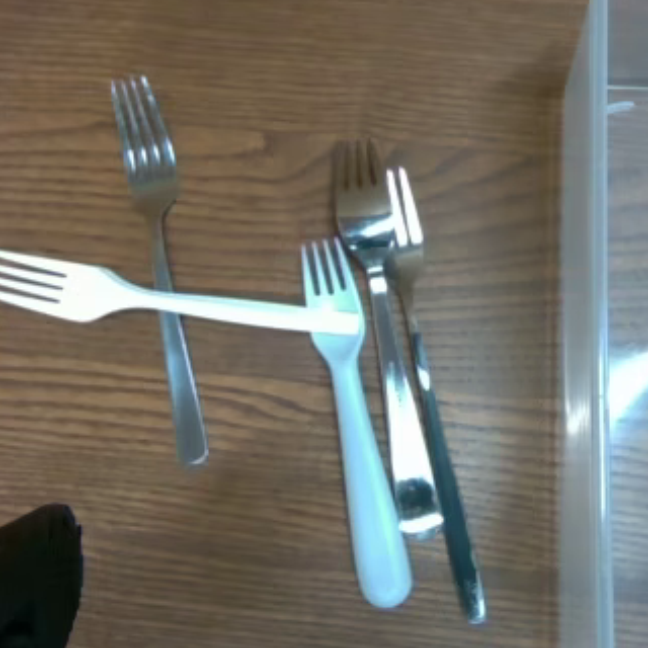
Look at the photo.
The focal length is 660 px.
Suppose the image is cut down the middle and the two halves trade places. Would the white plastic fork @ (75, 292) then sit in the left-hand half? no
If a robot that mixes up left and right were told to grab the one on the left in this view, which of the white plastic fork @ (75, 292) or the metal fork @ (365, 215) would it grab? the metal fork
